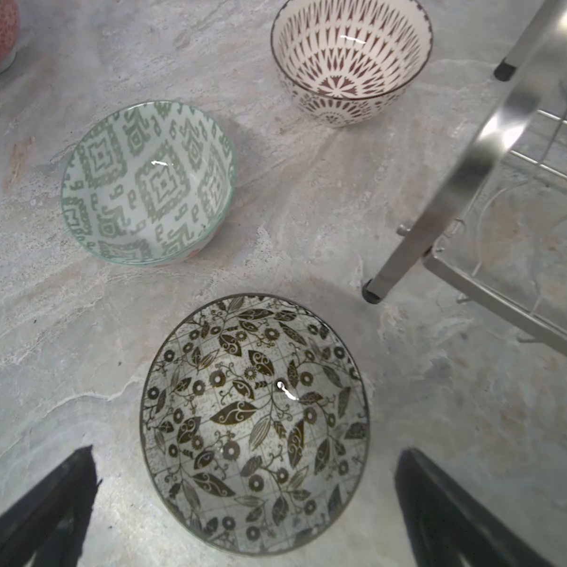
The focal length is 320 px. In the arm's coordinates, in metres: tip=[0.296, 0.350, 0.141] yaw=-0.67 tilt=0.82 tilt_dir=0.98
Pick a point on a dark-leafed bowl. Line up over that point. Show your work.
Dark-leafed bowl: pixel (254, 392)
Where the gripper would land: (258, 432)
Gap right in the picture ≈ -0.002 m
Gap up in the picture ≈ 0.024 m
Picture right, in the arm's axes = (cos(yaw), sin(yaw)) = (cos(-0.67), sin(-0.67)) = (0.784, -0.621)
Picture up, in the arm's axes = (-sin(yaw), cos(yaw)) = (0.621, 0.784)
Move = gap right * picture right + gap up * picture up = -0.002 * (0.784, -0.621) + 0.024 * (0.621, 0.784) = (0.013, 0.020) m
New position = tip + move = (0.296, 0.350) + (0.013, 0.020) = (0.309, 0.370) m
Length of the move = sqrt(0.013^2 + 0.020^2) = 0.024 m
Lined up to begin with (within 0.02 m)? 0.024 >= 0.02, so no
